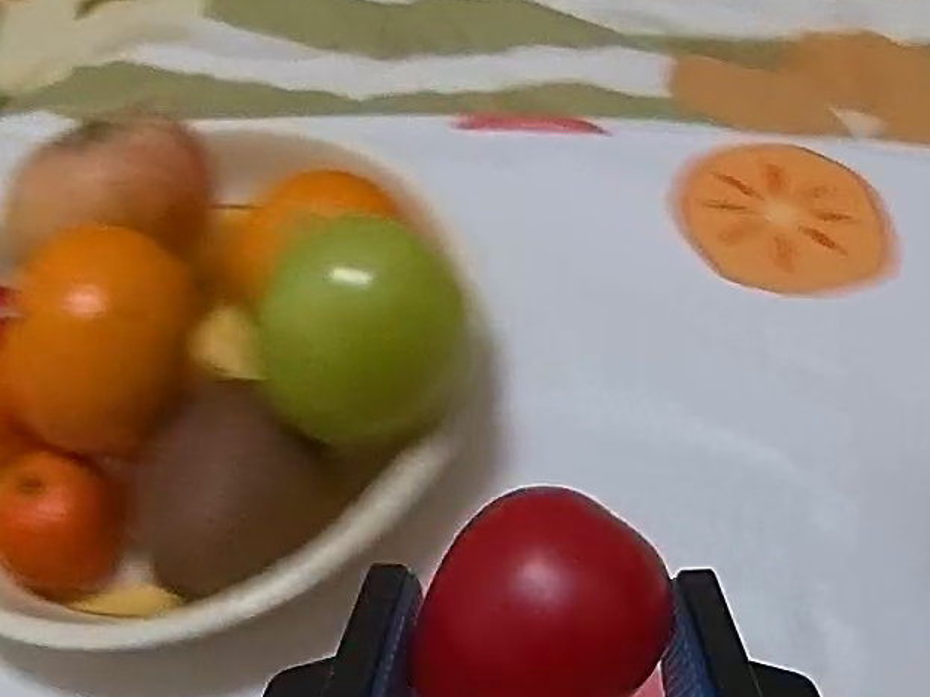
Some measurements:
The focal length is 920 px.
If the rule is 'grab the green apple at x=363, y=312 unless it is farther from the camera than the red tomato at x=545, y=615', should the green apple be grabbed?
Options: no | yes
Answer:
no
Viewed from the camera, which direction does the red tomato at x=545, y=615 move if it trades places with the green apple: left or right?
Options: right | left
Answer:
left
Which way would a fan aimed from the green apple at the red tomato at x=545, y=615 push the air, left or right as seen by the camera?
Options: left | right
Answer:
right
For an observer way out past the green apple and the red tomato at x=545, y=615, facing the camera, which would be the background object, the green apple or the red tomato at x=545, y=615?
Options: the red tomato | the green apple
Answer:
the red tomato
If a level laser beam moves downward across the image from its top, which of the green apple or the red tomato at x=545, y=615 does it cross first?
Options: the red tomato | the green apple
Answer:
the green apple
